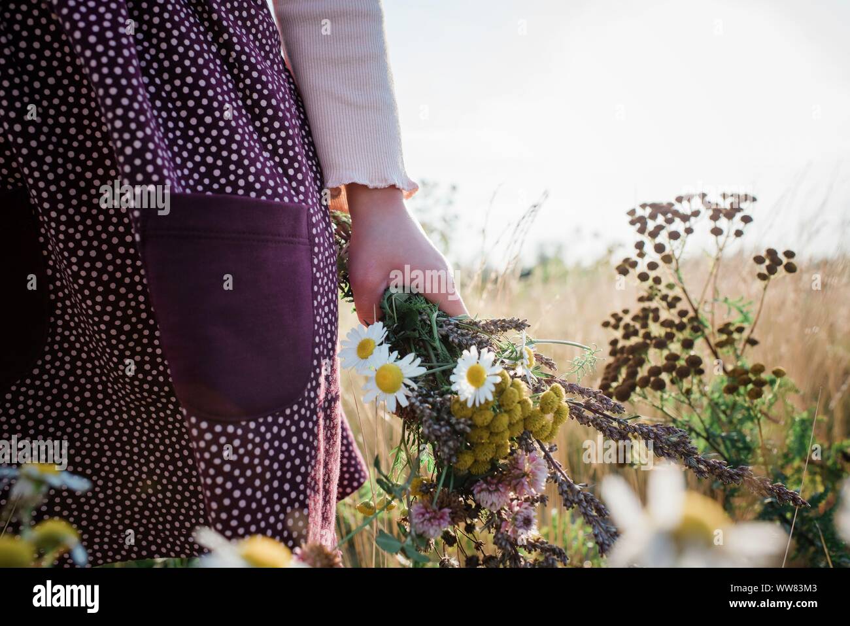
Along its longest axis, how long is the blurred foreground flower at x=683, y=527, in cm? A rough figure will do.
approx. 4 centimetres

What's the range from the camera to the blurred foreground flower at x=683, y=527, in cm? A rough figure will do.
approx. 15 centimetres

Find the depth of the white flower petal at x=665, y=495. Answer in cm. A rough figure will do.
approx. 15 centimetres

